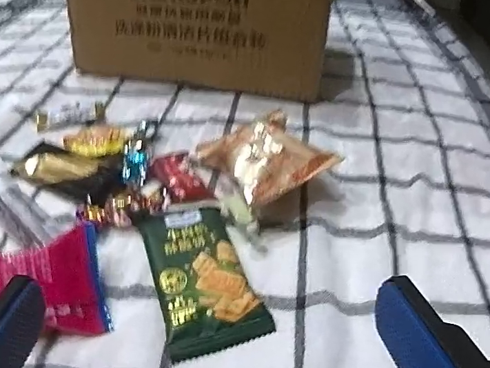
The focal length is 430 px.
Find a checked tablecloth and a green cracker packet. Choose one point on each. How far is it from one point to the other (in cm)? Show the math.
Checked tablecloth: at (377, 204), depth ≈ 26.6 cm
Green cracker packet: at (205, 286), depth ≈ 20.7 cm
Difference across the image ≈ 11.8 cm
Depth difference = 26.6 - 20.7 = 5.9 cm
Distance = √(difference across the image² + depth difference²) = √(11.8² + 5.9²) = 13.2 cm
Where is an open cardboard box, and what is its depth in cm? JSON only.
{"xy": [201, 0], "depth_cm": 32.8}
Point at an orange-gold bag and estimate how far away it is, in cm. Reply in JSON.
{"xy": [263, 159], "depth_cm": 25.3}
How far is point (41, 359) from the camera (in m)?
0.18
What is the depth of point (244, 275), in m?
0.21
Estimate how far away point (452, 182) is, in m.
0.28
